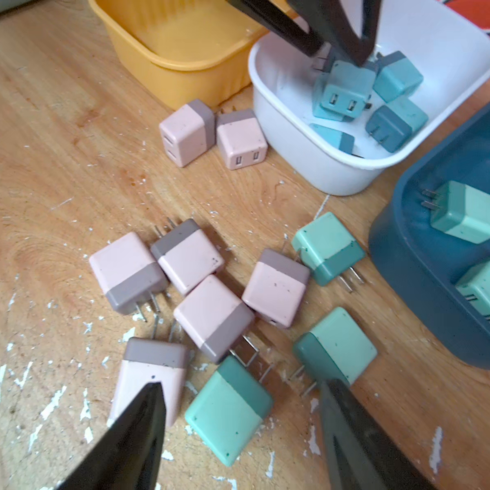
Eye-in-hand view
Is the width of the mint plug at [227, 409] above 30 mm? Answer: Yes
Next: the white bin at [304, 139] or the blue bin at [410, 262], which is closer to the camera? Answer: The blue bin
Which is farther away in this picture, the yellow bin at [182, 80] or the plug at [210, 315]? Answer: The yellow bin
What is the distance between the plug at [210, 315] and the mint plug at [227, 409], measured point to point, in millimeters? Answer: 55 mm
Wider than 33 mm? I mean the plug at [210, 315]. Answer: Yes
